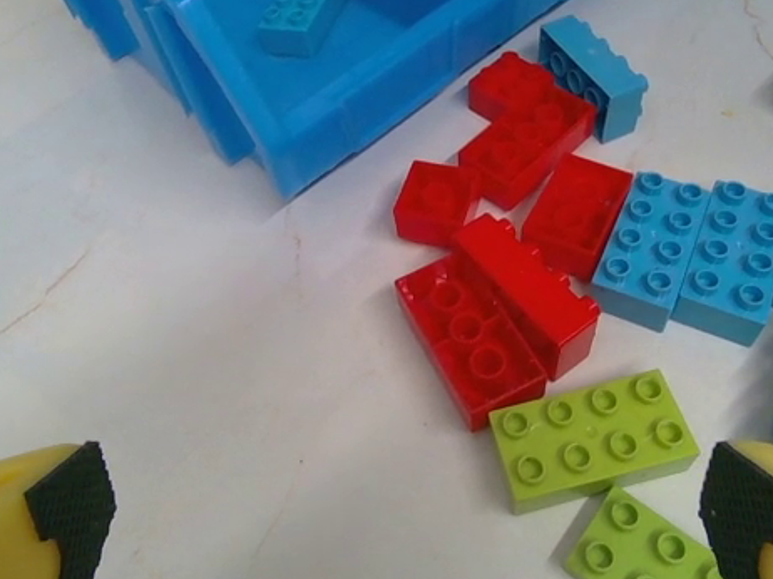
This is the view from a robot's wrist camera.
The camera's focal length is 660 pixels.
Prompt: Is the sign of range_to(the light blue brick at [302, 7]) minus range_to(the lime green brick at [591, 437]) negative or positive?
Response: positive

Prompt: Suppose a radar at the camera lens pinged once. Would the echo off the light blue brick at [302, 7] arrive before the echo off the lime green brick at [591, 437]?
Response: no

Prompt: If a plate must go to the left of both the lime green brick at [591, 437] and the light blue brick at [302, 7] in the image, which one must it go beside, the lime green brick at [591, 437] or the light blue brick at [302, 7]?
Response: the light blue brick

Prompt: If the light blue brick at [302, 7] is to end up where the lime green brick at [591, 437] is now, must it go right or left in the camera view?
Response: right

